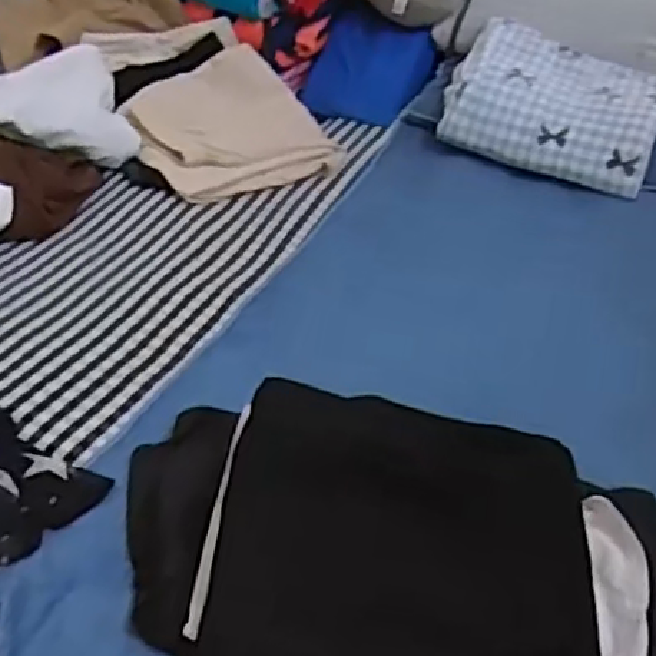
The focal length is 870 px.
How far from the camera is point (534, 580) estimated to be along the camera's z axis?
749 millimetres

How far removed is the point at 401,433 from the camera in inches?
32.61

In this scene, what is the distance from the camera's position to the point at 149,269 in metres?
1.243

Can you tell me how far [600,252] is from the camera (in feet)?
4.380

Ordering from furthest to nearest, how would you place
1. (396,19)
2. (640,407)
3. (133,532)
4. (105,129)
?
(396,19), (105,129), (640,407), (133,532)

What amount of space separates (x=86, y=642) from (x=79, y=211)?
78.1 centimetres

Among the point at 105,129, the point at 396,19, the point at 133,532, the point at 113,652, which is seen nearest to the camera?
the point at 113,652

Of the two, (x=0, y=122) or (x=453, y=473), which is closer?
(x=453, y=473)

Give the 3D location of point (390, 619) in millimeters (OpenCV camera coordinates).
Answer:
(53, 247, 746)

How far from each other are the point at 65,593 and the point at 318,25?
129.4 centimetres

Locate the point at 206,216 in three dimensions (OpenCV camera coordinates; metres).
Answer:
(-0.187, -0.172, 1.346)

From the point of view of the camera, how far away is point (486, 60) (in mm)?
1612

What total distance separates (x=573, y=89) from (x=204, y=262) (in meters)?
0.789

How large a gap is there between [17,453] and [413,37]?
49.99 inches

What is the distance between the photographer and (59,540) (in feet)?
2.698

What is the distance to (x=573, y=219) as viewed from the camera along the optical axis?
4.659ft

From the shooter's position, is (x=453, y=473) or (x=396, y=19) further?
(x=396, y=19)

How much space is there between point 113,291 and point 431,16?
3.129 feet

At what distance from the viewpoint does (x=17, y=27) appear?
164.7 cm

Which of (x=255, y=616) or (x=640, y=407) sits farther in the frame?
(x=640, y=407)

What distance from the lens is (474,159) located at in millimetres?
1573

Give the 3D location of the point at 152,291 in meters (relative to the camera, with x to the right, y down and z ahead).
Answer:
(-0.239, -0.050, 1.188)

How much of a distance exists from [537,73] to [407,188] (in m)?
0.376
